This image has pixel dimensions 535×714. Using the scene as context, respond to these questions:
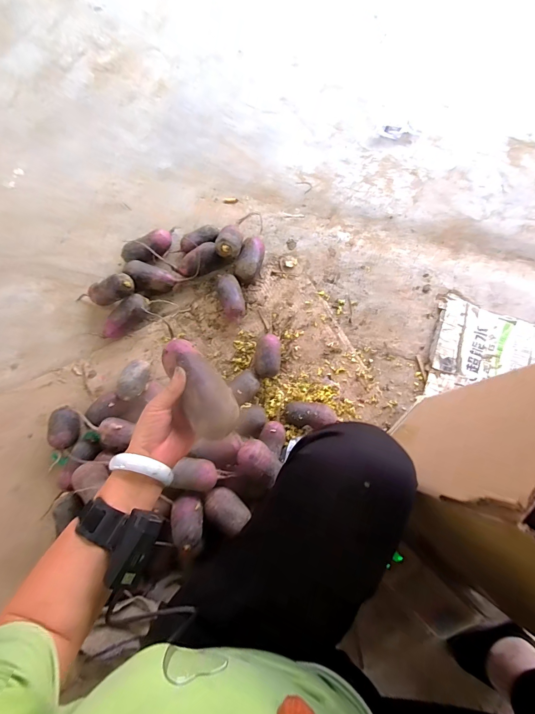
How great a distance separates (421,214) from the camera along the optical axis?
0.885 metres

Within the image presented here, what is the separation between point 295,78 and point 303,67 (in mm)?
50

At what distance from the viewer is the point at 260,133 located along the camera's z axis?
953 millimetres

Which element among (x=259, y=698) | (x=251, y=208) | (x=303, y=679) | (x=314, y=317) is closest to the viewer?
(x=259, y=698)

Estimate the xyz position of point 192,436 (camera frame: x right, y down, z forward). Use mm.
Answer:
(-93, 99, 404)

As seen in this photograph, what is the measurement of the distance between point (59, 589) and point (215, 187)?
939 millimetres

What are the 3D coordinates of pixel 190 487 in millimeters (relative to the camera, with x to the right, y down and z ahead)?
(-143, 240, 601)

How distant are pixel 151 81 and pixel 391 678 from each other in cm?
163.1

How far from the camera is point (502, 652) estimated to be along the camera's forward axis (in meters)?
0.532

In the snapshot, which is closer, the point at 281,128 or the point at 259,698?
the point at 259,698

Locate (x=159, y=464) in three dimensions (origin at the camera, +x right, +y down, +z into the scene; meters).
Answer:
(-0.122, 0.122, 0.368)

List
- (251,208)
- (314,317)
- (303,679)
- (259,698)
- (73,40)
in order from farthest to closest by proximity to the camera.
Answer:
(73,40) → (251,208) → (314,317) → (303,679) → (259,698)

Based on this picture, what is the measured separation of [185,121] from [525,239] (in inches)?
40.01

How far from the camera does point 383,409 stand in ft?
2.450

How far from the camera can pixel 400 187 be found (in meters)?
0.905

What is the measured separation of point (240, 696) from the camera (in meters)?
0.223

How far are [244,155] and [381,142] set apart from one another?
1.323ft

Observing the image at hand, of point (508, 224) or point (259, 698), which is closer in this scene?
point (259, 698)

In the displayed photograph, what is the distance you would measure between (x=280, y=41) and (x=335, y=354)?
1.062 meters

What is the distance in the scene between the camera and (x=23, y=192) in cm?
92.2

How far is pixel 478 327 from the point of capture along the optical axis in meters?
0.793

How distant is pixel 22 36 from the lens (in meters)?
1.036

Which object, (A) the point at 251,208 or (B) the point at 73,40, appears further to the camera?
(B) the point at 73,40
